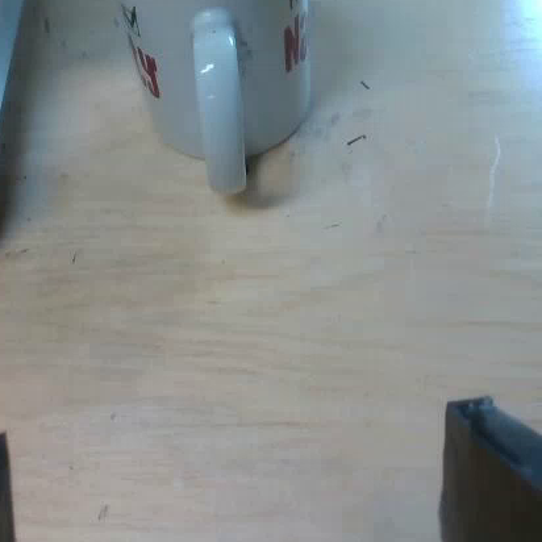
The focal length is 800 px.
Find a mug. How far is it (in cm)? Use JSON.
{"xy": [221, 44], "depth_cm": 30.0}
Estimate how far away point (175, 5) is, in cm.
30.6
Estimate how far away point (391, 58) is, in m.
0.401
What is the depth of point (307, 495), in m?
0.283
